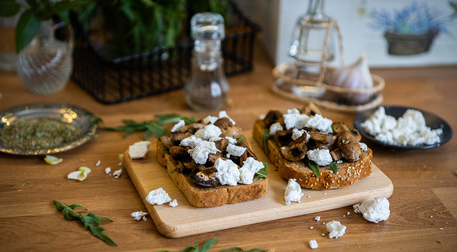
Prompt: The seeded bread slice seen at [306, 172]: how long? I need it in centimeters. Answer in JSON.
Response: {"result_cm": 12.9}

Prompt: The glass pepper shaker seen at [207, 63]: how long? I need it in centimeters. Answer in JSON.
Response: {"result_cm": 13.0}

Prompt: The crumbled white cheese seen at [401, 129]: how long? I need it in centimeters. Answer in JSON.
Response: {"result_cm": 9.9}

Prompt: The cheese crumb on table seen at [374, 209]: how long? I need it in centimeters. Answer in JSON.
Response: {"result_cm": 3.7}

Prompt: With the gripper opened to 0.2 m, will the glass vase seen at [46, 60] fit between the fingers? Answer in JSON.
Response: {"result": true}

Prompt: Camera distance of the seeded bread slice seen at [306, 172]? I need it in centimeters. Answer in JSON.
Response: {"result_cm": 68.2}

